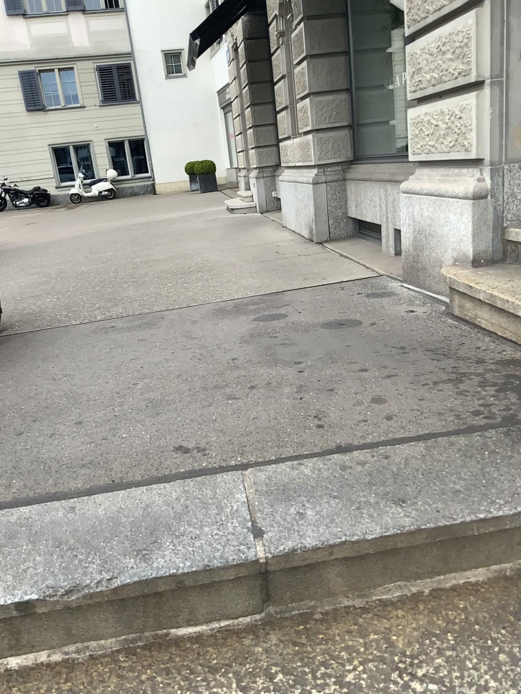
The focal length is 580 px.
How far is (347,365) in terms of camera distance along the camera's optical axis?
2.15m

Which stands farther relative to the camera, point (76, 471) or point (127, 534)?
point (76, 471)

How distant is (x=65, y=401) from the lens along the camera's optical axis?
7.00 ft

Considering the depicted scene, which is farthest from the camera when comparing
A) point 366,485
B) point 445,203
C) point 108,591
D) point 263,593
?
point 445,203

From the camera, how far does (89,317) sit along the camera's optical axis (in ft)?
12.4

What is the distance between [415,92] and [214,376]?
1.98 metres

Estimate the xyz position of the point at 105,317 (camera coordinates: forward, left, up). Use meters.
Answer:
(3.70, 0.99, 0.14)

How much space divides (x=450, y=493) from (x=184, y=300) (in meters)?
2.84

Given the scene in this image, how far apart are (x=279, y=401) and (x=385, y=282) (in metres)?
2.03

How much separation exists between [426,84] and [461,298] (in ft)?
3.81

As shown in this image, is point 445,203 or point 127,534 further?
point 445,203

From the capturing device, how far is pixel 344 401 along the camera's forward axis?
182 centimetres

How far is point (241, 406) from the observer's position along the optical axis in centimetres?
188

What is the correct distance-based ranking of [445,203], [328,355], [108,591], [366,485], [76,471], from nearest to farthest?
1. [108,591]
2. [366,485]
3. [76,471]
4. [328,355]
5. [445,203]

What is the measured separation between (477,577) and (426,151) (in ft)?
7.65

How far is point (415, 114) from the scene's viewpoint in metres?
3.10

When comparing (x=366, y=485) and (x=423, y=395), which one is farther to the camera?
(x=423, y=395)

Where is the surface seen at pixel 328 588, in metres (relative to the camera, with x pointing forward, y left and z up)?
(1.21, -0.15, -0.52)

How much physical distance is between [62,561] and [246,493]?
42 centimetres

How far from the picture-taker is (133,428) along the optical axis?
180cm

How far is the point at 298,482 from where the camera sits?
1364mm

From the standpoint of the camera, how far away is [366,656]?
109 cm

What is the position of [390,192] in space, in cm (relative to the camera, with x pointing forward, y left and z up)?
(418, -95, 107)
